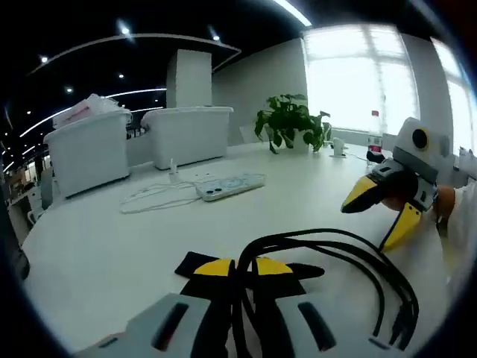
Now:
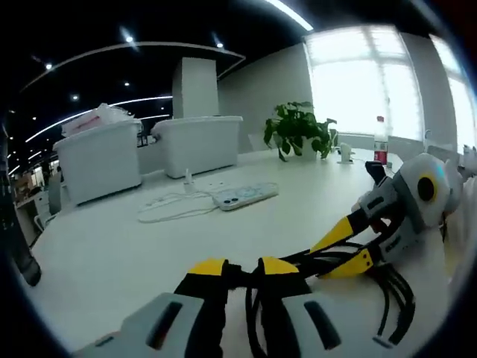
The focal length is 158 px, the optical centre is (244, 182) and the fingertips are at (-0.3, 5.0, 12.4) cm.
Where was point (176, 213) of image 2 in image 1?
[158, 204]
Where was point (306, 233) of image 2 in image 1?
[293, 225]
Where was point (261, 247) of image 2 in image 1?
[242, 239]
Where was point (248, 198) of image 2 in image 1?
[232, 189]
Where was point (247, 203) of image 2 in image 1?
[230, 193]
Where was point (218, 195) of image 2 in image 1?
[202, 186]
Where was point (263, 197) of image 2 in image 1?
[248, 188]
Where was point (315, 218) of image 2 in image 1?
[306, 210]
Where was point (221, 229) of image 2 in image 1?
[202, 220]
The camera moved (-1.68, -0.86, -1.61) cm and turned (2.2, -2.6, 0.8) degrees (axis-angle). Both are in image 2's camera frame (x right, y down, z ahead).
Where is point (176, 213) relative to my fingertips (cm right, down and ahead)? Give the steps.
Match in image 1: (158, 204)
Lens distortion: too large to triangulate
Depth ≈ 31.4 cm
Right of the camera ≈ -14.7 cm
Down from the camera ≈ 6.8 cm
Offset = (right, down, depth) - fingertips = (-14.7, 6.8, 31.4) - (-0.3, 5.0, 12.4) = (-14.4, 1.8, 19.0) cm
Would the fingertips close on that exact spot? no
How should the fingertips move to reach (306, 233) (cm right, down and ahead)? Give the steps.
Match in image 1: (293, 225)
Lens distortion: small
Without the rotation = (293, 225) rotated by (-2.2, 2.6, -0.8) degrees = (302, 232)
Shift in x = 302 - 306 = -4 px, too small to triangulate
Depth ≈ 22.0 cm
Right of the camera ≈ 9.6 cm
Down from the camera ≈ 7.8 cm
Offset = (right, down, depth) - fingertips = (9.6, 7.8, 22.0) - (-0.3, 5.0, 12.4) = (9.9, 2.8, 9.6) cm
Would the fingertips close on that exact spot? no
